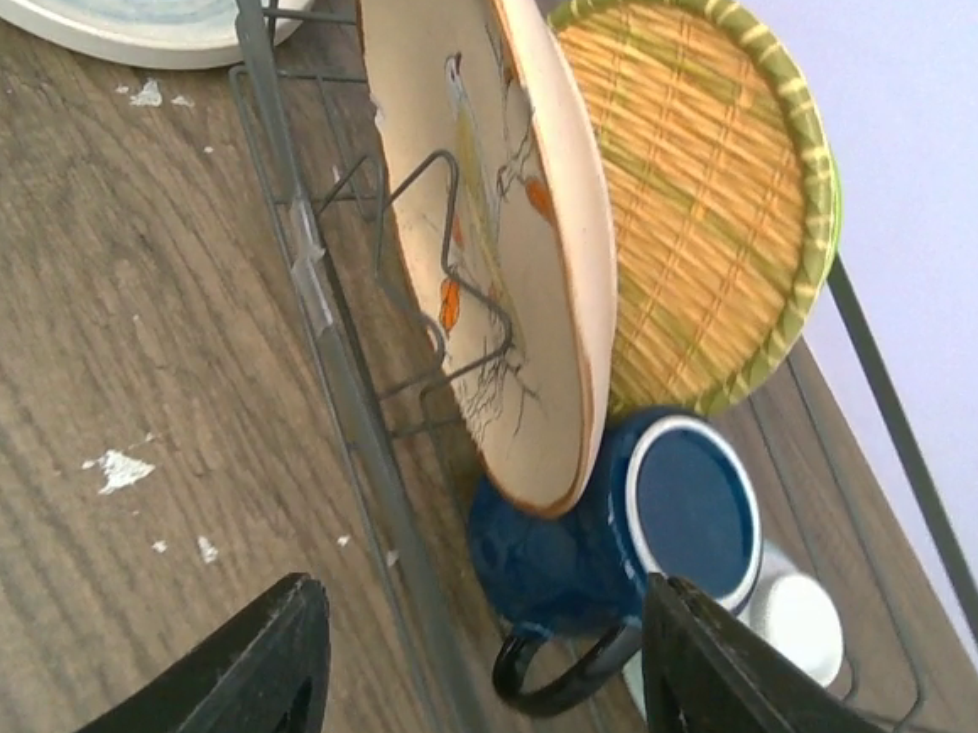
Would telling the robot to swing its gripper leftward in the camera frame send it toward it or away from it, with respect to the dark blue mug?
away from it
As seen from the camera, a string stretched from the dark blue mug to the gripper would run in which direction, left or right?
left
